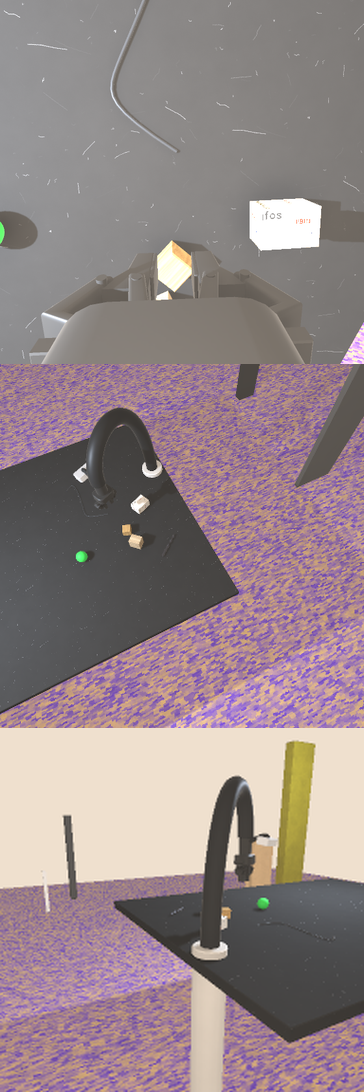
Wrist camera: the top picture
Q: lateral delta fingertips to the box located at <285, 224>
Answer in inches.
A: Around 4.4 in right.
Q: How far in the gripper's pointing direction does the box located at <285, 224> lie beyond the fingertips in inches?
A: 4.0 in in the pointing direction.
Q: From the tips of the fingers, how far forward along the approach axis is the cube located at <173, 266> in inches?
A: 4.0 in in the pointing direction.
